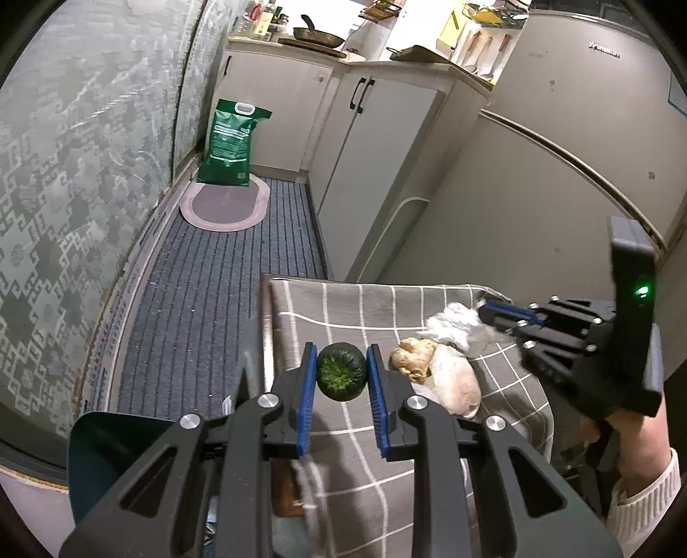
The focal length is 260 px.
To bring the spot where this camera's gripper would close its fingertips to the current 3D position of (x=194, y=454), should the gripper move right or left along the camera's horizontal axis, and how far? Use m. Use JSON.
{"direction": "left", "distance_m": 0.040}

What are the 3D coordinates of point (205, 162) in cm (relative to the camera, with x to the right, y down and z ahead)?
(-64.8, -58.2, 104.3)

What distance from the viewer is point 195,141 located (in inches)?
41.85

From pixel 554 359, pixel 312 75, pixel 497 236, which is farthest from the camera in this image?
pixel 312 75

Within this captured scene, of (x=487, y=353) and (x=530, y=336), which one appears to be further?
(x=487, y=353)

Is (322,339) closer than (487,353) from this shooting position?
Yes

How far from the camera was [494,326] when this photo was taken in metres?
0.189

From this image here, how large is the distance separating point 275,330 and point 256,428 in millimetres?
108

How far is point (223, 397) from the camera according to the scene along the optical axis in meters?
0.523

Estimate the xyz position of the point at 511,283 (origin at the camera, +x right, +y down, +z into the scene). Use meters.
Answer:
(0.245, -0.001, 0.323)

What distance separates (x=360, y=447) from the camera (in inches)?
5.49

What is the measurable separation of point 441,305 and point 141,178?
2.464ft

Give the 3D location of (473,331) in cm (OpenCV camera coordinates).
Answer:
(11.7, 4.2, 21.0)

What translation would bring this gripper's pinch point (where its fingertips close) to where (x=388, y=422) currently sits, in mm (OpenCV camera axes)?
(15, 9, -57)

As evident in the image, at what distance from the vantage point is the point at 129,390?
1.396ft

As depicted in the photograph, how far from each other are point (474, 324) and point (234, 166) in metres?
1.227

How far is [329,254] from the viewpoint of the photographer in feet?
2.921

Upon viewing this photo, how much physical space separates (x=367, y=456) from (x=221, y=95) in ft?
4.569

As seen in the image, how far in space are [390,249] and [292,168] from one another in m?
0.958

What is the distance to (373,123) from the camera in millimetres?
650

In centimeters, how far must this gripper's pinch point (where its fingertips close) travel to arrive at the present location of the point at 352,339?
7.3

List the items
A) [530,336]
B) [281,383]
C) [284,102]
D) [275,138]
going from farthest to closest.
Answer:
[275,138] > [284,102] > [530,336] > [281,383]

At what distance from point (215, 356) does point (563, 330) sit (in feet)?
2.196

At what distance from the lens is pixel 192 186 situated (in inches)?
39.57

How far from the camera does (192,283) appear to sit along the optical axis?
2.319 feet

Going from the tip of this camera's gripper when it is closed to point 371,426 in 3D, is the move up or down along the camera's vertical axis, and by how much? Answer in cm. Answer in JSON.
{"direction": "down", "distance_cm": 5.9}

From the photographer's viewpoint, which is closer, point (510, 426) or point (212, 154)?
point (510, 426)
